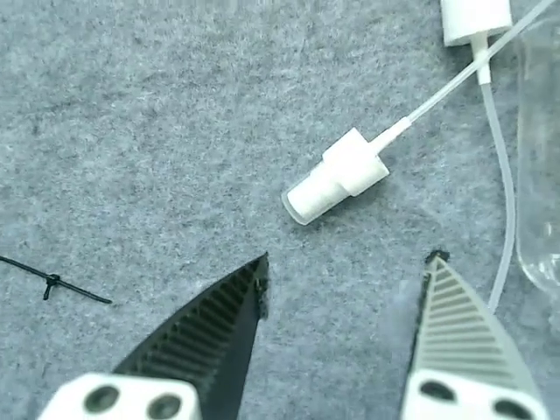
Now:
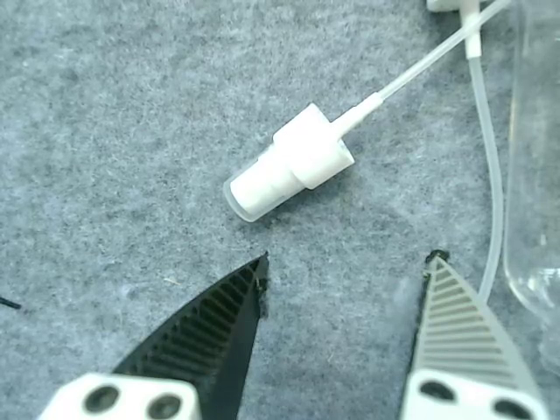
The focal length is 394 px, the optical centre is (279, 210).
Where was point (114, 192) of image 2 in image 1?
[188, 206]
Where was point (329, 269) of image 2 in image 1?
[369, 261]
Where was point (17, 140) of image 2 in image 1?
[107, 166]
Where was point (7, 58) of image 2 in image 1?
[99, 101]
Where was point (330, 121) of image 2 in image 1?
[368, 141]
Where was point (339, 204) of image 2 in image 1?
[376, 207]
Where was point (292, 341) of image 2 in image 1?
[339, 323]
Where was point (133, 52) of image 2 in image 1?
[202, 92]
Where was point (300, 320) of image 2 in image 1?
[345, 305]
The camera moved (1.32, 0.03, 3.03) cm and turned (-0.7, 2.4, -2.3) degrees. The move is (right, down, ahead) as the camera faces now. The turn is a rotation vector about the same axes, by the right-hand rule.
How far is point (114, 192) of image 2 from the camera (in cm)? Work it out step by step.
In image 1: (188, 206)
Lens distortion: small
With the camera's turn undone = (188, 206) rotated by (0.7, -2.4, 2.3) degrees = (171, 197)
Parallax in x = 171 - 114 = 57 px
Pixels from centre = 171 - 279 = -108 px
Depth = (focal length · move right - pixels from centre · move ahead) / parallax = (394 · 1.32 - (-108) · 3.03) / 57 = (520.08 - (-327.24)) / 57 = 847.32 / 57 = 14.9 cm
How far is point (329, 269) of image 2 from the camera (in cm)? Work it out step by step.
In image 1: (369, 261)
Lens distortion: small
With the camera's turn undone = (369, 261) rotated by (0.7, -2.4, 2.3) degrees = (350, 259)
Parallax in x = 350 - 329 = 21 px
Pixels from centre = 350 - 279 = 71 px
Depth = (focal length · move right - pixels from centre · move ahead) / parallax = (394 · 1.32 - 71 · 3.03) / 21 = (520.08 - 215.13) / 21 = 304.95 / 21 = 14.5 cm
